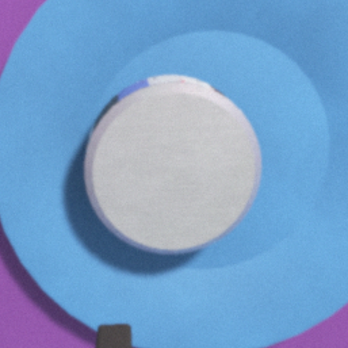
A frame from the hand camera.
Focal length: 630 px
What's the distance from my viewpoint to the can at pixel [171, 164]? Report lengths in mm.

Roughly 297 millimetres.

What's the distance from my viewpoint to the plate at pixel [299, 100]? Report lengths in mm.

Roughly 331 millimetres.

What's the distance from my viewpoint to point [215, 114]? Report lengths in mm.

Roughly 293 millimetres.

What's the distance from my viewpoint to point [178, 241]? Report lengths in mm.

Roughly 308 millimetres.

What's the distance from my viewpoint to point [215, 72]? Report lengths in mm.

Roughly 323 millimetres.

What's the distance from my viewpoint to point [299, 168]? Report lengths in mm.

Roughly 341 millimetres.

